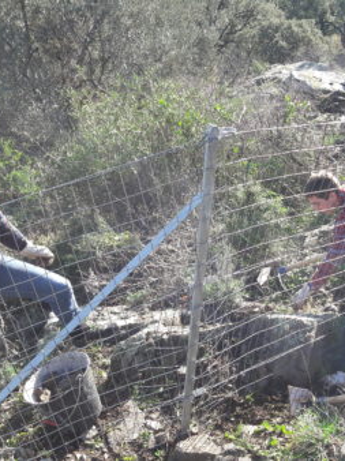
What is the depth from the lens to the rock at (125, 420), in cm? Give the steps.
Edges: (108, 437), (144, 413)
Real size across the line of sight ≈ 24.2 cm
Size in the image = √((144 − 108)² + (437 − 413)²) = 43 px
Focal length ≈ 550 px
Distance = focal length × real size / size in the image = 550 × 24.2 / 43 = 309.5 cm
